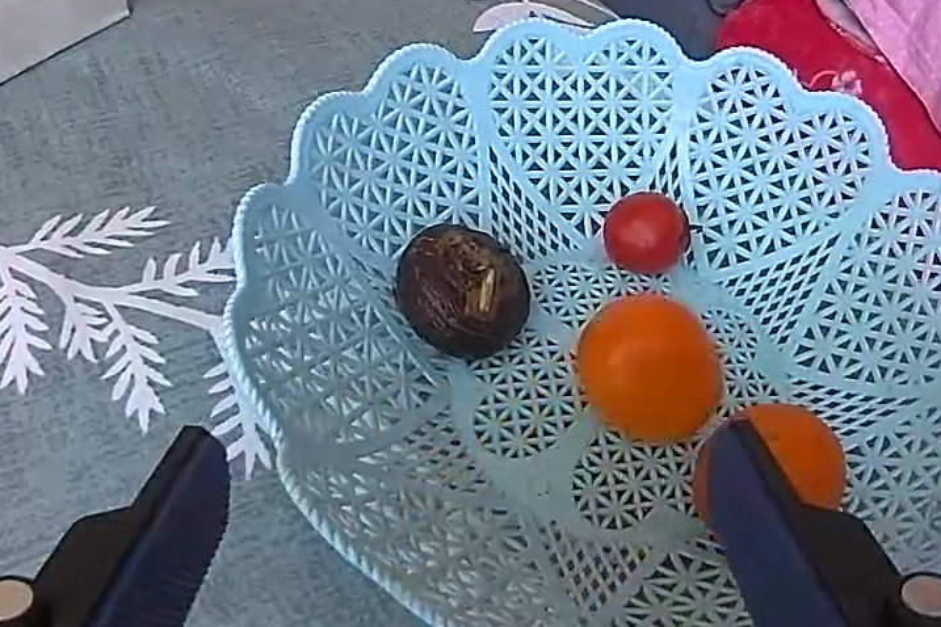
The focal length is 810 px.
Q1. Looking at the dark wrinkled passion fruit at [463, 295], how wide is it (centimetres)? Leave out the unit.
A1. 4.0

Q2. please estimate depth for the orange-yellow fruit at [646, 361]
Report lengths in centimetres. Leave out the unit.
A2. 20.3

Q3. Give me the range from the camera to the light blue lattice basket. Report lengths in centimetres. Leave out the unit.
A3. 19.6

